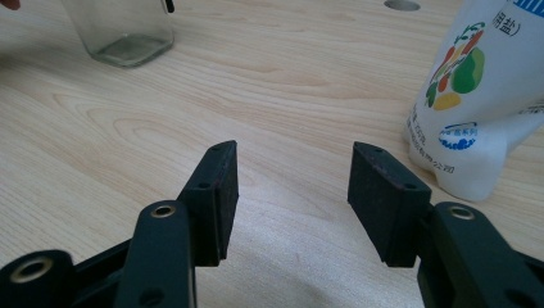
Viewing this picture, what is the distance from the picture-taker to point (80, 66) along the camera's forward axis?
0.898 ft

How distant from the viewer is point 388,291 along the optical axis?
0.415 ft

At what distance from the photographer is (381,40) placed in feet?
1.04

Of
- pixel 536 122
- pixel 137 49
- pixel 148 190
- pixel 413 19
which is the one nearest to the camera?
pixel 536 122

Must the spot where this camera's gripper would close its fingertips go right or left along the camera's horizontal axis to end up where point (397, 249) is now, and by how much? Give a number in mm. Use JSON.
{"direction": "right", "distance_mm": 26}

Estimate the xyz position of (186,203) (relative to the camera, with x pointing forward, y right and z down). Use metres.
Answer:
(0.072, -0.022, 0.013)

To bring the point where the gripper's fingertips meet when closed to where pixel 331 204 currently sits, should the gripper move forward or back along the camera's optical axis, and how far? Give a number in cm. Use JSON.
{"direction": "forward", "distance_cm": 4.8}

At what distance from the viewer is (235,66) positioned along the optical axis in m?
0.27

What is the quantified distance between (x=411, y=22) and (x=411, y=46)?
7.5cm

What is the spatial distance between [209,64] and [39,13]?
290mm

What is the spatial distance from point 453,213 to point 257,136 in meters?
0.15

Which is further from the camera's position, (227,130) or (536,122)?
(227,130)

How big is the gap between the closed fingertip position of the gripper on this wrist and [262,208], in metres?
0.05

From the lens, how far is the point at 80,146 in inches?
7.61

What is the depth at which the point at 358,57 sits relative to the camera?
0.944 feet

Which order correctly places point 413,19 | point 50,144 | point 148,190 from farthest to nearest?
point 413,19, point 50,144, point 148,190

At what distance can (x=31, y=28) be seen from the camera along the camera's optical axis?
1.109ft

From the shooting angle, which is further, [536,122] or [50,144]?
[50,144]

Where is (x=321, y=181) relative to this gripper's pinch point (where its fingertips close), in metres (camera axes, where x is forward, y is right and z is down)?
(0.060, 0.022, 0.011)

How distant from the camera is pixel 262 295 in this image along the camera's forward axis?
0.12 m

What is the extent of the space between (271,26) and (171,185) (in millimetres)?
254

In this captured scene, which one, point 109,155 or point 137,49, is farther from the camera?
point 137,49

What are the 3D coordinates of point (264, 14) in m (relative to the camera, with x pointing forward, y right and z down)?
(0.370, -0.009, -0.185)

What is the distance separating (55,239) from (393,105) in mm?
243

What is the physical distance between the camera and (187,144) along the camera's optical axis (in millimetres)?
195

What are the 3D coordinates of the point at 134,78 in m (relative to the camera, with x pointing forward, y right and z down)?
(0.257, -0.127, -0.069)

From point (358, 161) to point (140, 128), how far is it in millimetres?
170
